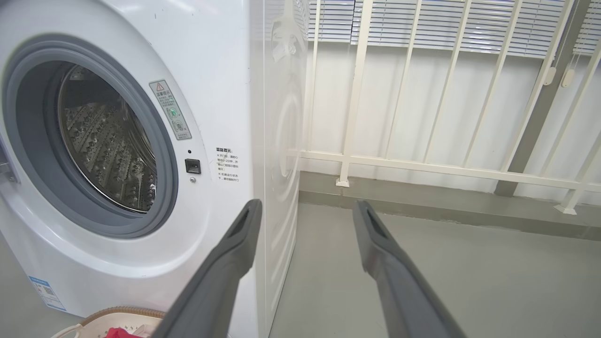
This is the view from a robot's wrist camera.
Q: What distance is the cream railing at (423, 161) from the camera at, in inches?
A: 45.1 in
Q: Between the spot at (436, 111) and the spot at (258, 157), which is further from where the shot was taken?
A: The spot at (436, 111)
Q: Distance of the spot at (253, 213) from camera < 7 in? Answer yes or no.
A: Yes
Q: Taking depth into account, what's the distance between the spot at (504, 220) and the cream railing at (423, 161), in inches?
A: 17.4 in
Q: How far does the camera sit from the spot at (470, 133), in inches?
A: 44.2 in
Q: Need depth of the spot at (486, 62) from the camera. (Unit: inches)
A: 39.7 in
